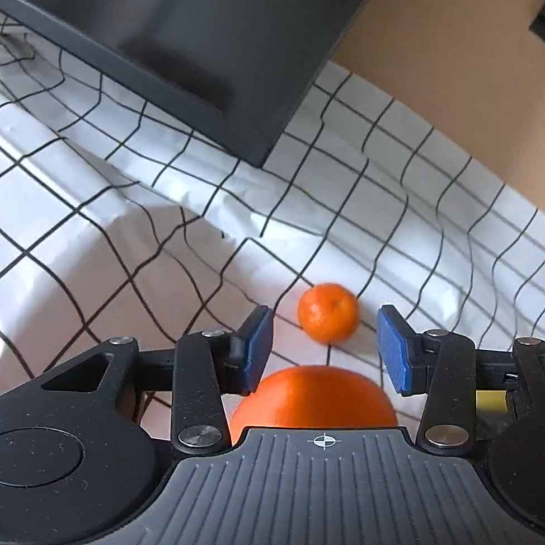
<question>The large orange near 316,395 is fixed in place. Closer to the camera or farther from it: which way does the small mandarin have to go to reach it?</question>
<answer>closer</answer>
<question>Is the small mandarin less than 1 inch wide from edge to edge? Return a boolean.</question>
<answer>false</answer>
